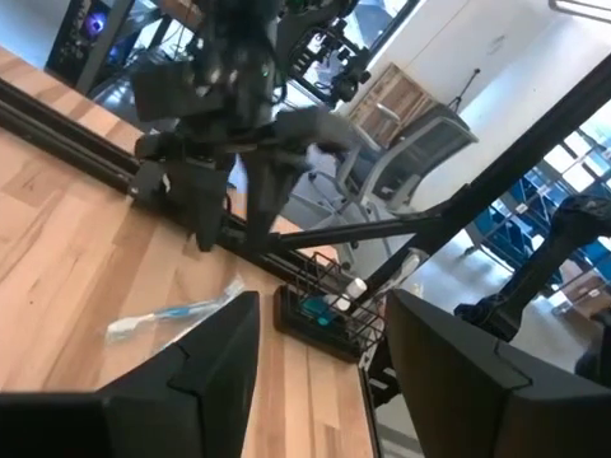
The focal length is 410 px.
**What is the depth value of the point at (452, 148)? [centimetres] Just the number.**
252

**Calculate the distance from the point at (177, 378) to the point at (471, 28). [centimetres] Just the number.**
474

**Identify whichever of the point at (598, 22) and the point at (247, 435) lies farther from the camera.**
point at (598, 22)

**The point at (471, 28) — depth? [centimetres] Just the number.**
405

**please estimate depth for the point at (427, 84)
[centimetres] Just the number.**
434

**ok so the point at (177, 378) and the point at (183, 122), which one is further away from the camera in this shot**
point at (183, 122)

